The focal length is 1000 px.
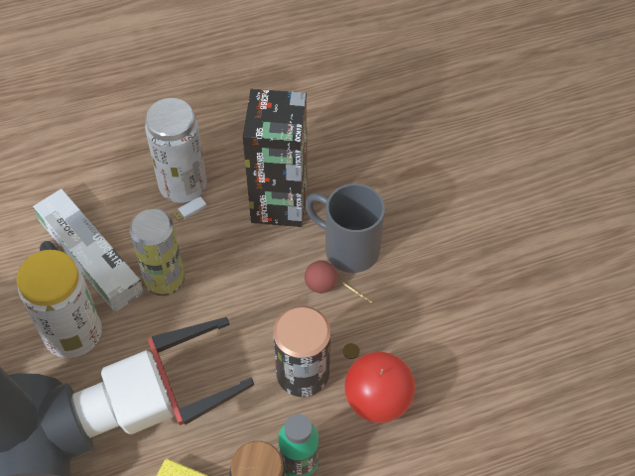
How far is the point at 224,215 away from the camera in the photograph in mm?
1369

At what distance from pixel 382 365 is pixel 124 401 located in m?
0.298

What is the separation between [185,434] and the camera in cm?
120.2

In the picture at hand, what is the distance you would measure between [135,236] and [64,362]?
0.640 feet

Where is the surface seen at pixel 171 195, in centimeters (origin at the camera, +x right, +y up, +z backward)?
(-20.0, 5.8, -136.2)

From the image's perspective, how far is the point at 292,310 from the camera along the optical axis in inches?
45.43

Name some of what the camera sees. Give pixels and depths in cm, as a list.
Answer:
- bottle (299, 445): 110.0 cm
- jar (59, 303): 114.2 cm
- can (302, 351): 112.7 cm
- box (276, 157): 122.7 cm

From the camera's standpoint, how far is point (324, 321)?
114.7 centimetres

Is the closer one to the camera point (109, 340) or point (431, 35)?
point (109, 340)

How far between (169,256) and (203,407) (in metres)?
0.207

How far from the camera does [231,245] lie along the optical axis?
52.89 inches

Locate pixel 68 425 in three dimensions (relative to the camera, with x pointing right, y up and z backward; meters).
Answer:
(-0.270, -0.204, -1.083)

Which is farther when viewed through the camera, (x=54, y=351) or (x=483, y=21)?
(x=483, y=21)

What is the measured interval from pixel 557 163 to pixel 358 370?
18.24 inches

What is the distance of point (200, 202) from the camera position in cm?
136.8

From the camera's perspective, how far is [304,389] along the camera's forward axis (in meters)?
1.203

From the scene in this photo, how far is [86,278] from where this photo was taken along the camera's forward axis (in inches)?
51.70

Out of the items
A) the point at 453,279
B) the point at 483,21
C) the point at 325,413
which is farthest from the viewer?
the point at 483,21
